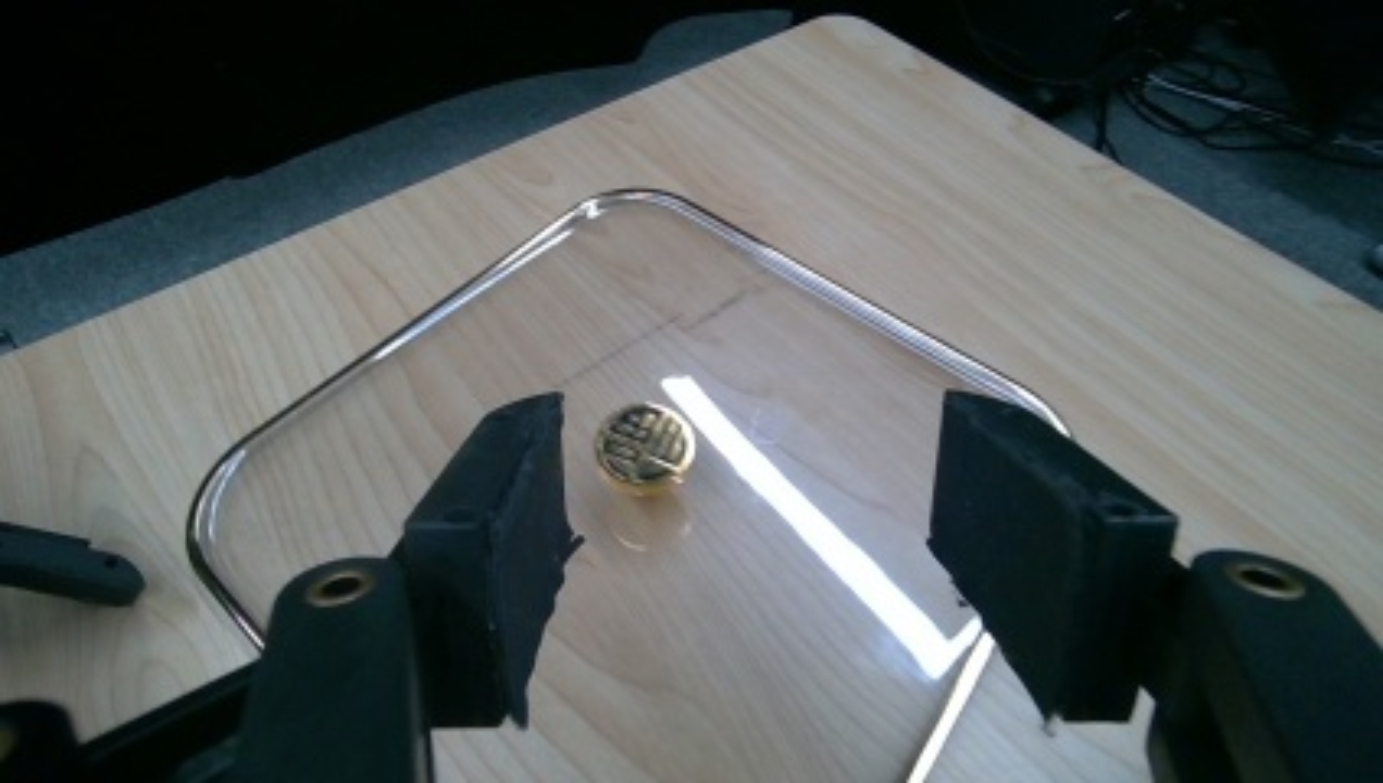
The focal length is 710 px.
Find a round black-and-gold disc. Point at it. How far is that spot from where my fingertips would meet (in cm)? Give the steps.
Where the fingertips would meet: at (745, 445), depth ≈ 11.2 cm
Round black-and-gold disc: at (647, 438), depth ≈ 23.8 cm
Forward = object depth - fingertip depth = 23.8 - 11.2 = 12.6 cm
Right of the fingertips ≈ -2.3 cm
Down from the fingertips ≈ 0.7 cm
Straight-line distance = √(forward² + right² + down²) = √(12.6² + (-2.3)² + 0.7²) = 12.8 cm
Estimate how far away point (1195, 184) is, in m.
1.381
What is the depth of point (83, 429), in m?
0.271
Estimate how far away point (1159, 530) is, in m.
0.066
